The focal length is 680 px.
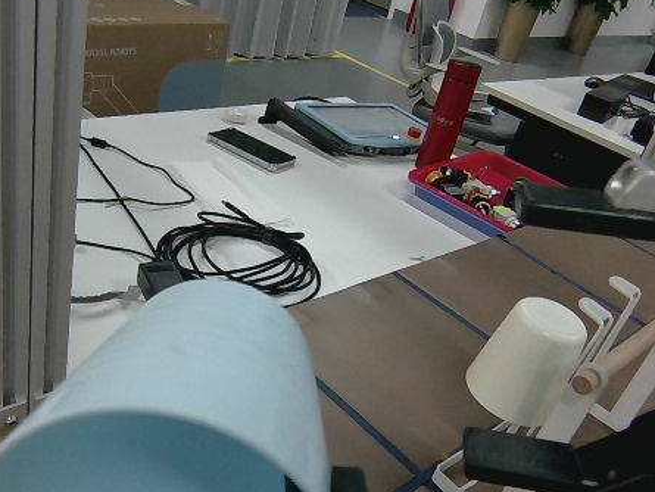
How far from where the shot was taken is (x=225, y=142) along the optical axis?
1.27 m

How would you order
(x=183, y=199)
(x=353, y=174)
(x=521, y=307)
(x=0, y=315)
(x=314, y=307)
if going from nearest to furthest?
(x=0, y=315) < (x=521, y=307) < (x=314, y=307) < (x=183, y=199) < (x=353, y=174)

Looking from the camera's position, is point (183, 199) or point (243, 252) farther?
point (183, 199)

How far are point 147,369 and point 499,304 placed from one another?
0.78m

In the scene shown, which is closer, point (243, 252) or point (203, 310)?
point (203, 310)

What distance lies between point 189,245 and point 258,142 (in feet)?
1.45

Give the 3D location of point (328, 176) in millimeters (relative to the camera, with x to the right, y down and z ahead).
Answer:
(2, -129, 1265)

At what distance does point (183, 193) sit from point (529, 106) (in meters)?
1.34

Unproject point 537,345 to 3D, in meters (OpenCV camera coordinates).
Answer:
(0.156, 0.074, 0.517)

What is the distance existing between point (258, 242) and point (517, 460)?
75.9 centimetres

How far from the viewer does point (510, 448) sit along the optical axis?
0.27 m

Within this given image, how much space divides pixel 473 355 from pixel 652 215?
0.56 m

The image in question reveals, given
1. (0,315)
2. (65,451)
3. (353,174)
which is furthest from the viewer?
(353,174)

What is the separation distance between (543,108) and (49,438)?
6.852ft

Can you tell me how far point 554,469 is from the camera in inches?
10.11

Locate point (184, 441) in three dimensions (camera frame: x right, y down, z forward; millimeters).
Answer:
(-40, 55, 188)

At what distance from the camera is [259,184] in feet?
3.83

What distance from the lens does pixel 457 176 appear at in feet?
4.28

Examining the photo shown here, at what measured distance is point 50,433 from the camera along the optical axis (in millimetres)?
155

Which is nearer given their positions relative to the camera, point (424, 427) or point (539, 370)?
point (539, 370)

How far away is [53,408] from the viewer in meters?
0.13

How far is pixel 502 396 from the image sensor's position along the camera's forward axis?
0.54 m

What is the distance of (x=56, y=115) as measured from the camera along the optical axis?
40.8 cm
